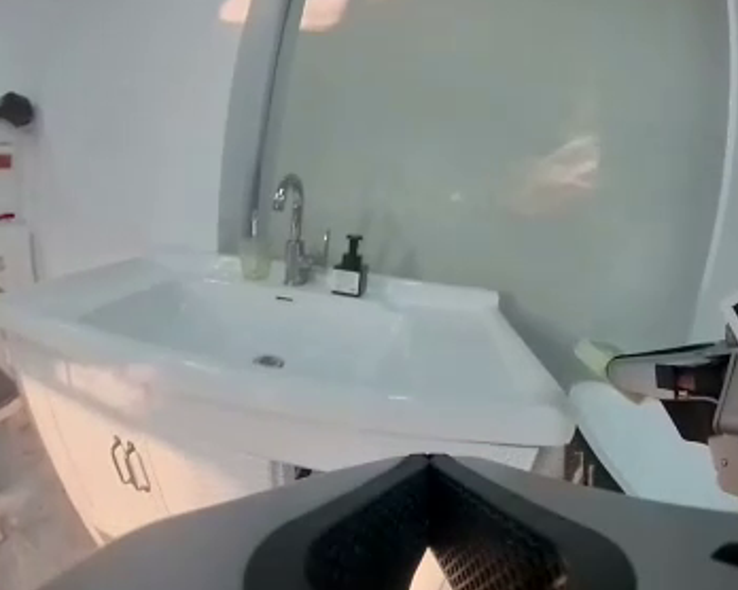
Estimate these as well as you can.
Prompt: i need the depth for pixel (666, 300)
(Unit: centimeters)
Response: I'd say 79 cm.

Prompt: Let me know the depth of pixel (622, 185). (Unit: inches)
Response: 29 in, roughly.

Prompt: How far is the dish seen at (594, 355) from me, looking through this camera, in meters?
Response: 0.26 m from the camera.

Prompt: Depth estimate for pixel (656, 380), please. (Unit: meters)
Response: Roughly 0.18 m from the viewpoint.

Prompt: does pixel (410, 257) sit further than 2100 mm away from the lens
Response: no

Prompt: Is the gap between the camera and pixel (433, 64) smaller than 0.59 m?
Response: no

